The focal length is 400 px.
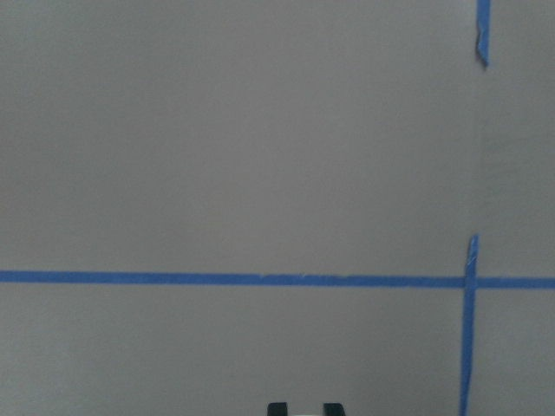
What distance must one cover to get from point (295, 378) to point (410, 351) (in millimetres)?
97

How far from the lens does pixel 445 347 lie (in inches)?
12.92

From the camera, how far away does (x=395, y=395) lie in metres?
0.332

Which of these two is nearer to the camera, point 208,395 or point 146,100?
point 146,100

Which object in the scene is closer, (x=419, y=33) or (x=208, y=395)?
(x=419, y=33)

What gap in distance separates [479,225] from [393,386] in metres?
0.148

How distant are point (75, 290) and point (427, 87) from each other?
32.3 cm

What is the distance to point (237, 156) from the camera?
1.037ft

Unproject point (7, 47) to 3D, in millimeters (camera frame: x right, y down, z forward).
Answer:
(-209, -127, 310)

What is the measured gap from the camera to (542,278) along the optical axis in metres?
0.322

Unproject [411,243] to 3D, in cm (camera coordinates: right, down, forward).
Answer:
(10.6, 2.6, 32.1)

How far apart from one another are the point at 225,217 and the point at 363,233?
11.0 cm

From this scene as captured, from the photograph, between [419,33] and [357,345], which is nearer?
[419,33]

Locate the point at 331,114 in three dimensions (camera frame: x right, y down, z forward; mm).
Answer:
(42, -74, 312)

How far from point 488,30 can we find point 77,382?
0.432 metres

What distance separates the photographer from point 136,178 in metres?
0.319

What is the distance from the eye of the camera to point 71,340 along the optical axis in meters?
0.332

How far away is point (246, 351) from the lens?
331 mm

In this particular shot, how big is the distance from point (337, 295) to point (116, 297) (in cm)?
18.0

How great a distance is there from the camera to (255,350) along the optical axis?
0.331 m

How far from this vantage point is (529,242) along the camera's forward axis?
32.0 cm
